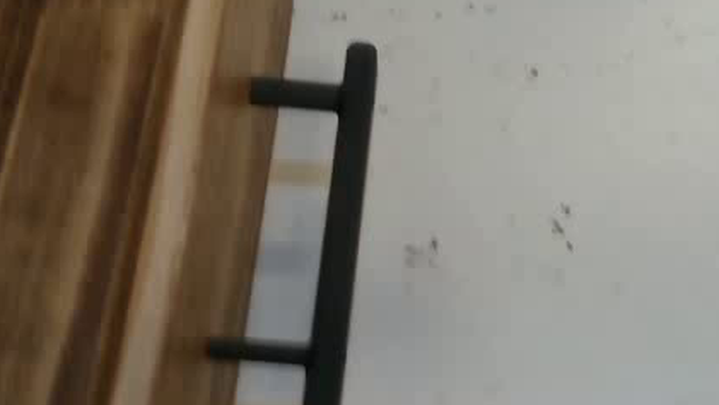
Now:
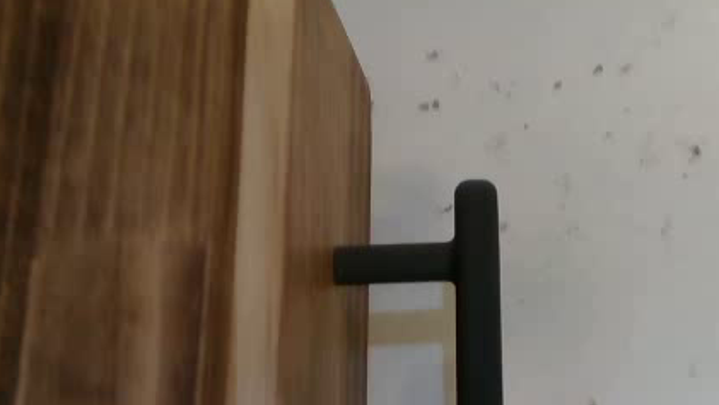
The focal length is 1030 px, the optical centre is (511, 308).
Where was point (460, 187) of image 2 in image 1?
[350, 47]
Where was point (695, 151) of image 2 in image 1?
[534, 73]
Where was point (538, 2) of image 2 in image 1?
out of view
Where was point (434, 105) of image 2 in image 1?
[343, 16]
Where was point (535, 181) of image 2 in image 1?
[412, 80]
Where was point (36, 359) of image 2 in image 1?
[35, 76]
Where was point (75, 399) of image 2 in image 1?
[61, 103]
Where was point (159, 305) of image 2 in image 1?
[127, 53]
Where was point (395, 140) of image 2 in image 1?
[307, 39]
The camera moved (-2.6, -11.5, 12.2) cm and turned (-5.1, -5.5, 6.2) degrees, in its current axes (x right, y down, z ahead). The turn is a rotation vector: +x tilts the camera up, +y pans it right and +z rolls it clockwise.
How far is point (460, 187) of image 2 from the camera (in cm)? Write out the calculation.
Match in image 1: (350, 47)
Lens distortion: small
With the camera's turn undone = (350, 47) rotated by (5.1, 5.5, -6.2) degrees = (415, -35)
Disparity in y = -35 - 187 = -222 px
Pixels from centre = -35 - 308 = -343 px
Depth = (focal length * move down - pixels from centre * move ahead) / disparity = (1030 * (-11.5) - (-343) * 12.2) / (-222) = (-11845 - (-4184.6)) / (-222) = -7660.4 / (-222) = 34.5 cm
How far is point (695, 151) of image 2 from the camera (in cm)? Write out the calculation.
Match in image 1: (534, 73)
Lens distortion: small
With the camera's turn undone = (534, 73) rotated by (5.1, 5.5, -6.2) degrees = (604, -34)
Disparity in y = -34 - 151 = -185 px
Pixels from centre = -34 - 308 = -342 px
Depth = (focal length * move down - pixels from centre * move ahead) / disparity = (1030 * (-11.5) - (-342) * 12.2) / (-185) = (-11845 - (-4172.4)) / (-185) = -7672.6 / (-185) = 41.5 cm
